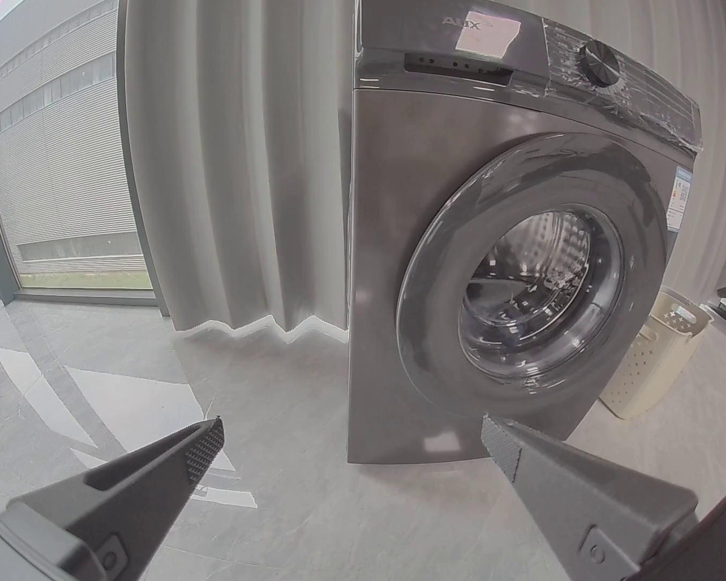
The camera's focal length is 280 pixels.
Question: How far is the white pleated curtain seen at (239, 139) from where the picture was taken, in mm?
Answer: 719 mm

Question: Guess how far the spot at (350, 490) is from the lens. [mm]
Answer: 535 mm

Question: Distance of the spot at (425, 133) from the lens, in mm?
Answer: 266 mm

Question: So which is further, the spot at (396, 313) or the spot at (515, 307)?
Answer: the spot at (515, 307)

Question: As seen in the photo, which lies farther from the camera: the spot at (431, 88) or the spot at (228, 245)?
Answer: the spot at (228, 245)

